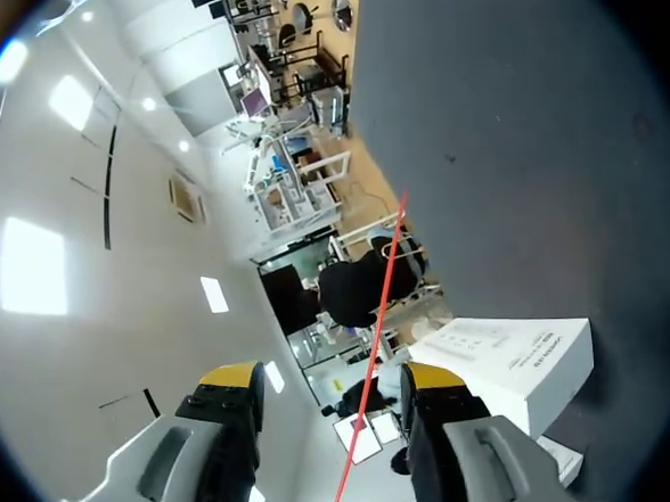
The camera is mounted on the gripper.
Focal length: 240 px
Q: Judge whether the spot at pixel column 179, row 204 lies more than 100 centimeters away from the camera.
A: Yes.
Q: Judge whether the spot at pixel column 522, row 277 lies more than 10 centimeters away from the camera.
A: Yes.
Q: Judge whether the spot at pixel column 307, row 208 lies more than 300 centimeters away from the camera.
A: Yes.
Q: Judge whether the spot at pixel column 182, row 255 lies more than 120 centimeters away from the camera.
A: Yes.
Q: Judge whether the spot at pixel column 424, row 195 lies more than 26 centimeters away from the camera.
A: Yes.
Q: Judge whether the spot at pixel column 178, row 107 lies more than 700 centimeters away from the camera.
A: No.
